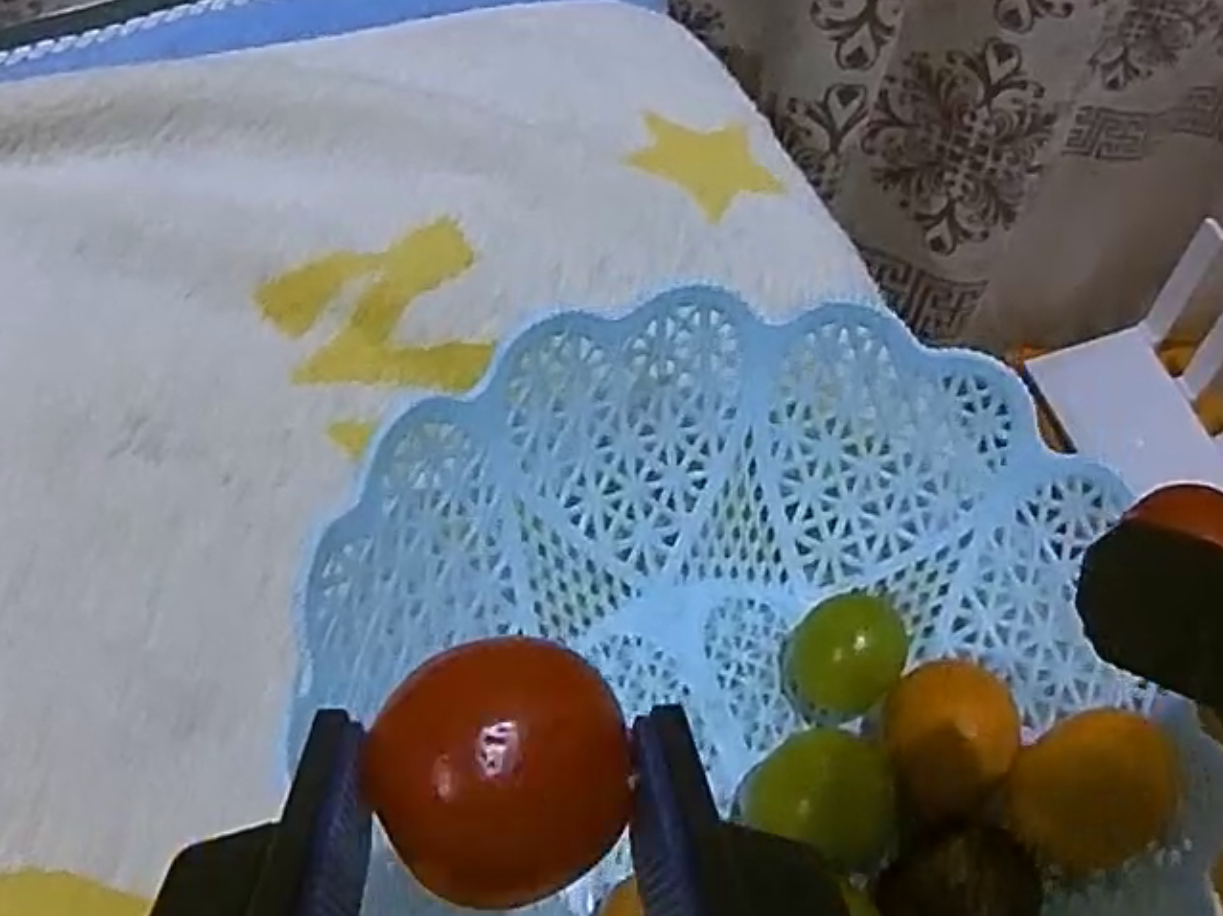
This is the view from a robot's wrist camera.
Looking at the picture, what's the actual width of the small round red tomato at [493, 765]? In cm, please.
2.6 centimeters

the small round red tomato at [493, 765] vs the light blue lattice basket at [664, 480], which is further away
The light blue lattice basket

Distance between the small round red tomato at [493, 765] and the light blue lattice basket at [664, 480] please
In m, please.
0.196 meters

